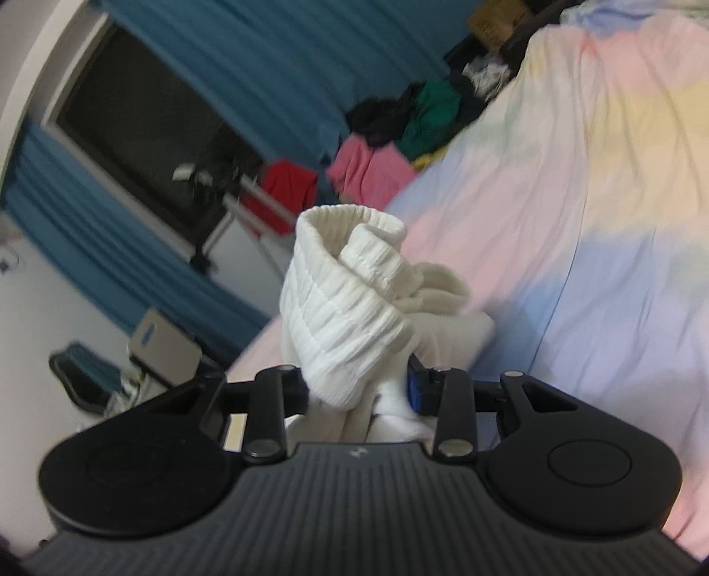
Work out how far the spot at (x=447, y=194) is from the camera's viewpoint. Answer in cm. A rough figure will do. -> around 51 centimeters
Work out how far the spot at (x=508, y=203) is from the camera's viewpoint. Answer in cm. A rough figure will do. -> around 39 centimeters
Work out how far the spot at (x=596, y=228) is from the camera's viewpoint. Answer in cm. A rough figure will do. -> around 27 centimeters
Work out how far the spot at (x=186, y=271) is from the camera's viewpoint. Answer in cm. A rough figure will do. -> around 185 centimeters
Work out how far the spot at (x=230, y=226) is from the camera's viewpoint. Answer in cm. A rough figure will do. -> around 185 centimeters
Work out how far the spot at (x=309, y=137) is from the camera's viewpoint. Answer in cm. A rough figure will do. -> around 155 centimeters
